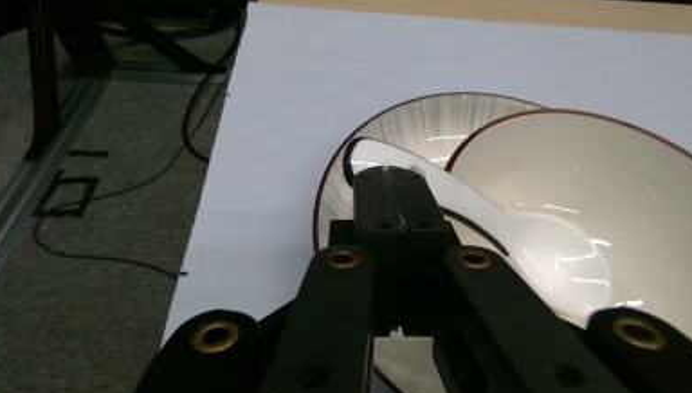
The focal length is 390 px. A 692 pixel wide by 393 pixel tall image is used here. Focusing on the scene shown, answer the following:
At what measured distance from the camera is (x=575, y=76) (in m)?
0.291

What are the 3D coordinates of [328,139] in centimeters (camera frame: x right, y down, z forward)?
(-1.0, -3.4, 23.7)

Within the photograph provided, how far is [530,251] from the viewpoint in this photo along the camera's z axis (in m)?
0.166

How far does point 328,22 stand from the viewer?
1.028 ft

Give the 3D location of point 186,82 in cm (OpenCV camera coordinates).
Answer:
(-48.9, -35.1, 121.9)

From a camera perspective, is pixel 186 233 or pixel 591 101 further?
pixel 186 233

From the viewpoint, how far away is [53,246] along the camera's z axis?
0.869 m

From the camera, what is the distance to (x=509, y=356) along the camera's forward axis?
5.1cm

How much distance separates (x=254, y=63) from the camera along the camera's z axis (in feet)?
0.904

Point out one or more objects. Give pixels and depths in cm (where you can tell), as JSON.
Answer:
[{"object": "spoon", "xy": [519, 242]}, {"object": "bowl", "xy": [637, 181], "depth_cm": 14.9}, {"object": "plate", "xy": [411, 119], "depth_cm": 21.5}]

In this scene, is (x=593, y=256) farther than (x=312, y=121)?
No

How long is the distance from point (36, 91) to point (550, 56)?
1148 mm

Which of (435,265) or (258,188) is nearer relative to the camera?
(435,265)

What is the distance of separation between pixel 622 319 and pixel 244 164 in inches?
7.61

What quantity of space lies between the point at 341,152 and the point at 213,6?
144.7 centimetres

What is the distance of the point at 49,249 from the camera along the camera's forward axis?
86.3cm

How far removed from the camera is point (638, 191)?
0.489ft

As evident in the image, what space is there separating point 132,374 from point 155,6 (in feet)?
3.870
